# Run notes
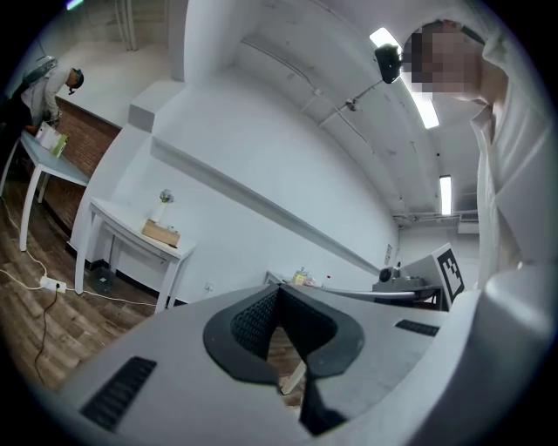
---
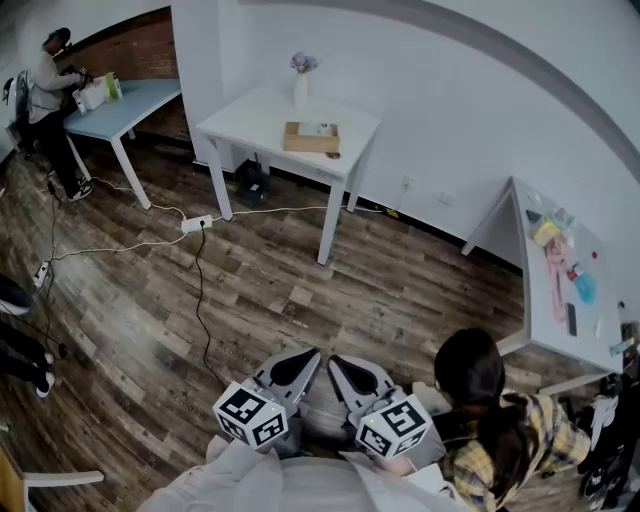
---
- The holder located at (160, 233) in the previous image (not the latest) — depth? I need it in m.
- 0.63 metres
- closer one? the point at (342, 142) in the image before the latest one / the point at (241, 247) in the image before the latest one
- the point at (241, 247) in the image before the latest one
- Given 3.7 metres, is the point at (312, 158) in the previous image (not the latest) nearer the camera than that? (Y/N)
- Y
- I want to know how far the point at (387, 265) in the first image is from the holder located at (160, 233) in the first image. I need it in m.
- 4.50 metres
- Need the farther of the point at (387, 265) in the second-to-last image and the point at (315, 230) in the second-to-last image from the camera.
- the point at (387, 265) in the second-to-last image
